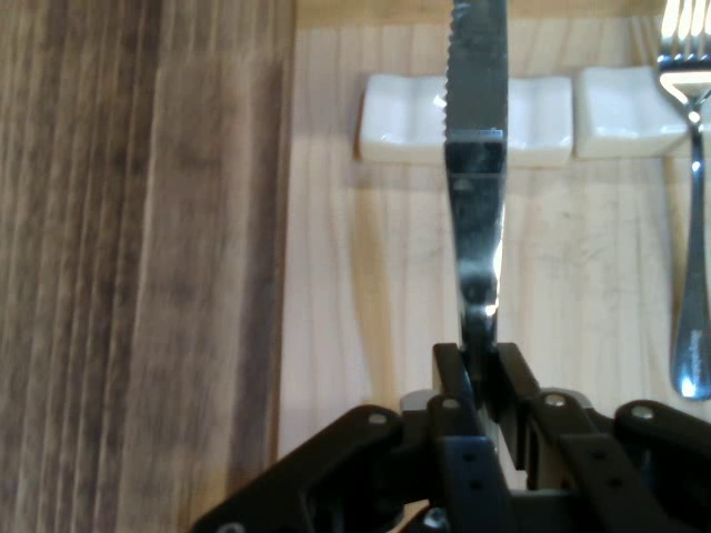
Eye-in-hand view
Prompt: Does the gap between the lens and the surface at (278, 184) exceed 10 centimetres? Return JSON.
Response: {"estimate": true}

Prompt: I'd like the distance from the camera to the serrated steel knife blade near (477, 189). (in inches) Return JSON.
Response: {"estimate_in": 6.2}

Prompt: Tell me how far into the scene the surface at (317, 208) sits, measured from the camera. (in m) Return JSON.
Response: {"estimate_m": 0.349}

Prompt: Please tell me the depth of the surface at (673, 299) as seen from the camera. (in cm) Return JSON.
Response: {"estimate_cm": 32.5}

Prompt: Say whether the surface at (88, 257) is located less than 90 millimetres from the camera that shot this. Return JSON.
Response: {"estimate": false}

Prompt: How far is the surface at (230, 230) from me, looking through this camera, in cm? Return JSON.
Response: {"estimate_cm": 23.3}

